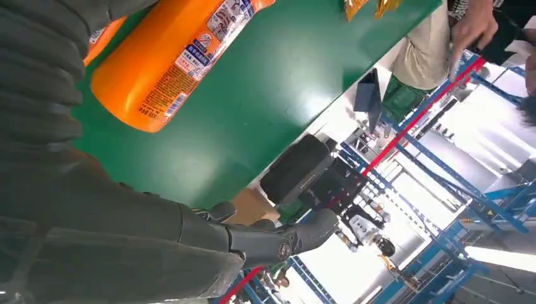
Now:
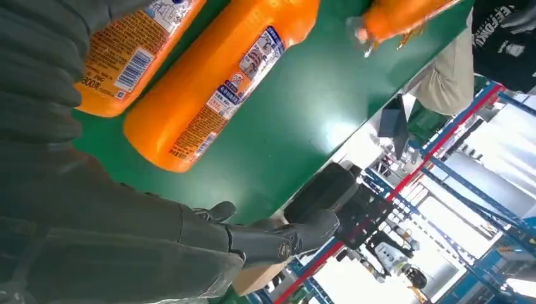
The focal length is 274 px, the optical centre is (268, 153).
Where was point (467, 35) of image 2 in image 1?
[443, 9]
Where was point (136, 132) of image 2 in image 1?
[103, 88]
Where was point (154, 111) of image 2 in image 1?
[122, 68]
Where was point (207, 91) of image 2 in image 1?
[175, 50]
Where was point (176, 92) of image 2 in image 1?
[144, 50]
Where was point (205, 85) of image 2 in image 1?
[173, 43]
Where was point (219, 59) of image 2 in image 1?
[187, 17]
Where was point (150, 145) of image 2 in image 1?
[118, 103]
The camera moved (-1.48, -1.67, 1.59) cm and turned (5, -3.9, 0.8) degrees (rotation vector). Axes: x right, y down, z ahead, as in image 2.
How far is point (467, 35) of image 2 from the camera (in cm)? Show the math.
Match in image 1: (443, 9)
Lens distortion: small
With the camera's turn undone = (443, 9) rotated by (-5, 3.9, -0.8) degrees = (460, 30)
Disparity in x = 460 − 467 = -7 px, too small to triangulate
Estimated depth ≈ 88.9 cm
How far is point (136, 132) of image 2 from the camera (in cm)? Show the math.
Match in image 1: (103, 88)
Lens distortion: small
With the camera's turn undone = (103, 88) rotated by (-5, 3.9, -0.8) degrees = (129, 117)
Disparity in y = 117 − 132 = -15 px
Pixels from centre = 117 − 153 = -36 px
Depth = (focal length × move down − pixels from centre × move ahead) ÷ disparity = (274 × (-1.67) − (-36) × 1.59) ÷ (-15) = (-457.58 − (-57.24)) ÷ (-15) = -400.34 ÷ (-15) = 26.7 cm
